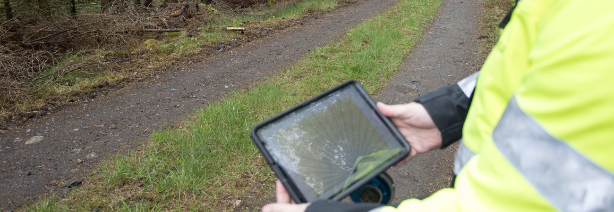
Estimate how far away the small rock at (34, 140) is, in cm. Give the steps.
Opposite edges: (24, 142), (44, 137)
Actual span ≈ 20.5 cm
Span in pixels = √((44 − 24)² + (142 − 137)²) = 21 px
Focal length ≈ 360 px
Depth = focal length × actual span / span in pixels = 360 × 20.5 / 21 = 351.4 cm
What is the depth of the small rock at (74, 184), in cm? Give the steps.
Opposite edges: (64, 186), (82, 181)
Actual span ≈ 15.5 cm
Span in pixels = √((82 − 64)² + (186 − 181)²) = 19 px
Depth = focal length × actual span / span in pixels = 360 × 15.5 / 19 = 293.7 cm
